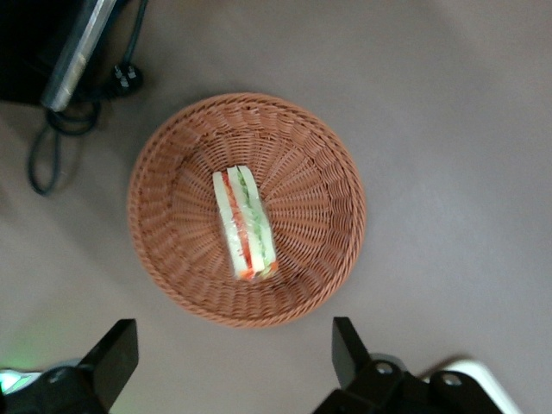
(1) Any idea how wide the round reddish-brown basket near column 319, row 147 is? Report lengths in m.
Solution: around 0.288 meters
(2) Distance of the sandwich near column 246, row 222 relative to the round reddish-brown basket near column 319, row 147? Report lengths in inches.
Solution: around 5.0 inches
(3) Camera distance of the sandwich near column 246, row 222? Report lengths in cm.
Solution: around 36.8 centimeters
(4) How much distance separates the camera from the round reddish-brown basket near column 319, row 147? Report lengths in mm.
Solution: around 400 millimeters
